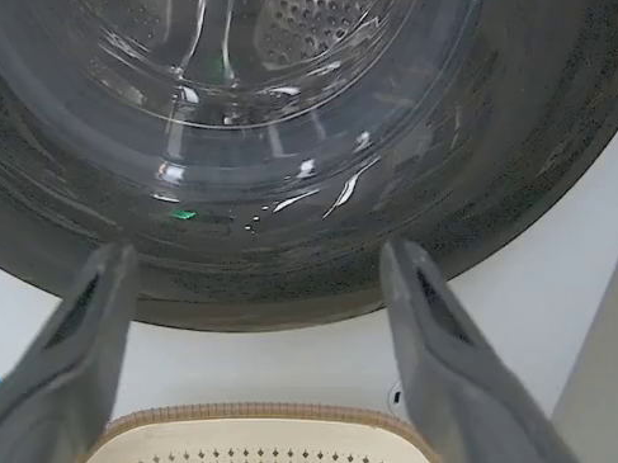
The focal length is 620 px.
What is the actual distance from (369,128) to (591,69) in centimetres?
14.3

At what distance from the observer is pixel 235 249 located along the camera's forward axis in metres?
0.424

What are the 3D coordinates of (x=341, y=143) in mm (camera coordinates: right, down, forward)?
(21, -61, 437)

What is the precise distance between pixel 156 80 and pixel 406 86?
0.171m

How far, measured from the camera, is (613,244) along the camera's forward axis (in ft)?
1.596

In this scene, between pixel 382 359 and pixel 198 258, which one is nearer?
pixel 198 258

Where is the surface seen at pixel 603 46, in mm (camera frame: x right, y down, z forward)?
(161, -102, 347)

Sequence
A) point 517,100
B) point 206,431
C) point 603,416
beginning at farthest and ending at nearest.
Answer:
point 603,416 > point 206,431 > point 517,100

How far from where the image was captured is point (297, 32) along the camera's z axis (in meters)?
0.409

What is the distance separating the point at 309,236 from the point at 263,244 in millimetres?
32

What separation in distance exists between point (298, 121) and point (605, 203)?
0.233 metres

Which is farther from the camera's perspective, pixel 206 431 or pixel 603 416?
pixel 603 416

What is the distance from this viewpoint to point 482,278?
500 mm

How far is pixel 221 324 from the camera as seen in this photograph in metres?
0.454

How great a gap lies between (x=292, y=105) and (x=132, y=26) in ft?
0.391

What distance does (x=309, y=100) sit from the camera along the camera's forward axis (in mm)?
433

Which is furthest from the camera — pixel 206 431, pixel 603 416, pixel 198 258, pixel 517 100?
pixel 603 416

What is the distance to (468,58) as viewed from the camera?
38.6 centimetres

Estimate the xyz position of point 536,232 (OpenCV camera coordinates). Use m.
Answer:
(0.169, 0.001, 0.475)

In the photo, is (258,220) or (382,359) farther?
(382,359)

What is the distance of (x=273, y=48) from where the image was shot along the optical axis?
16.30 inches

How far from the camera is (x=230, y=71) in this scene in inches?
16.61
